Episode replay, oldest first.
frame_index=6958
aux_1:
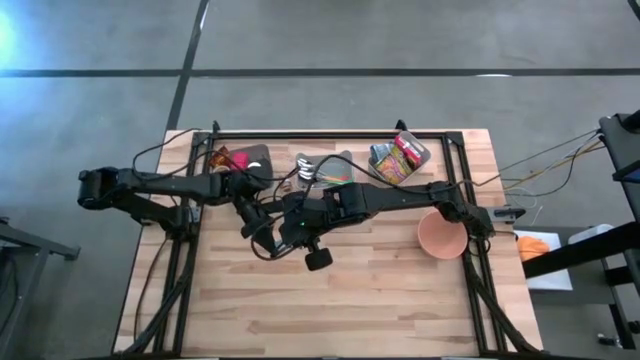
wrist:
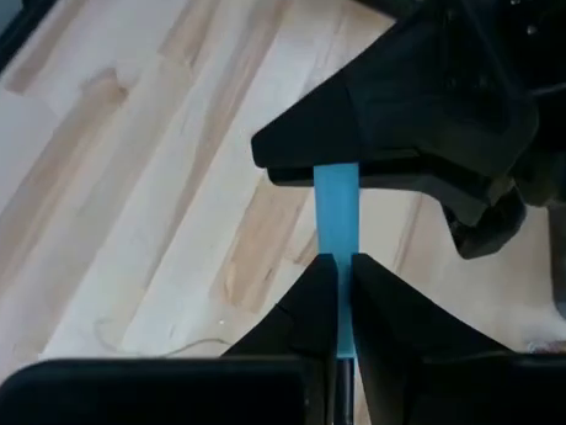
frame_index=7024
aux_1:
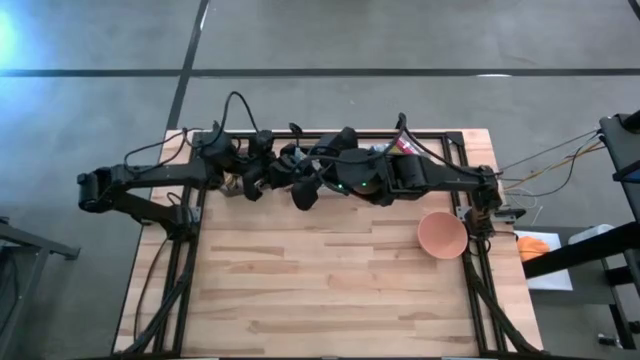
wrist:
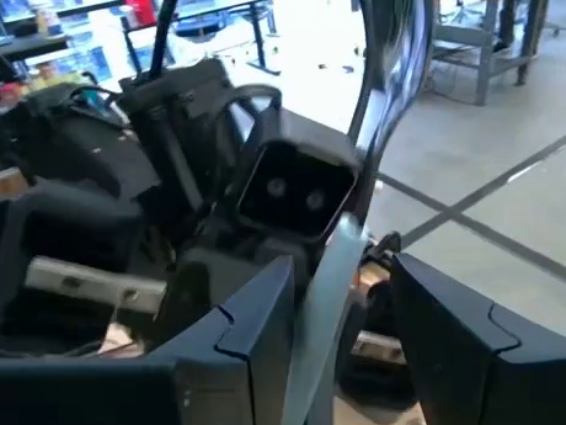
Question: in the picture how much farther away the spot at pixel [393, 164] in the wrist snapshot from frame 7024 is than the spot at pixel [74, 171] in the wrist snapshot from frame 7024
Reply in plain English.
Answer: Relative to the camera, the spot at pixel [393, 164] in the wrist snapshot from frame 7024 is deeper than the spot at pixel [74, 171] in the wrist snapshot from frame 7024 by 225.0 cm.

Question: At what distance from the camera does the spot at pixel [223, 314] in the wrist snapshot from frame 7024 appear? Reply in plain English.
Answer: Measured from the camera, the spot at pixel [223, 314] in the wrist snapshot from frame 7024 is 7.3 cm away.

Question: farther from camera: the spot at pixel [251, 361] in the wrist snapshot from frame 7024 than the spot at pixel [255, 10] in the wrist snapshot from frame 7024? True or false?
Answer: false

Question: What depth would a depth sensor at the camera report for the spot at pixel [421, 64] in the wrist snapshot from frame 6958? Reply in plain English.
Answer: The spot at pixel [421, 64] in the wrist snapshot from frame 6958 sits 11.6 cm from the camera.

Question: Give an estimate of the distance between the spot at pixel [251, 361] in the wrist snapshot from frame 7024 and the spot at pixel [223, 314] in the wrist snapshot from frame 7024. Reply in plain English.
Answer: Going straight from the spot at pixel [251, 361] in the wrist snapshot from frame 7024 to the spot at pixel [223, 314] in the wrist snapshot from frame 7024 covers 1.3 cm.

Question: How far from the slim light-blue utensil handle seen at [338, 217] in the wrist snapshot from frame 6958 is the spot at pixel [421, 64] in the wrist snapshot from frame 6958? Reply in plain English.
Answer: Straight-line distance, the spot at pixel [421, 64] in the wrist snapshot from frame 6958 to the slim light-blue utensil handle seen at [338, 217] in the wrist snapshot from frame 6958: 5.4 cm.

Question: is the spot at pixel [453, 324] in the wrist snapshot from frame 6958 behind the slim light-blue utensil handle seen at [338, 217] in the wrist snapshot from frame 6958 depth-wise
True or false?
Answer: false

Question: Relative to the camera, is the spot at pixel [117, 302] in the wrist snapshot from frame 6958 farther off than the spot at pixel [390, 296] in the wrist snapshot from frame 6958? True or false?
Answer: true

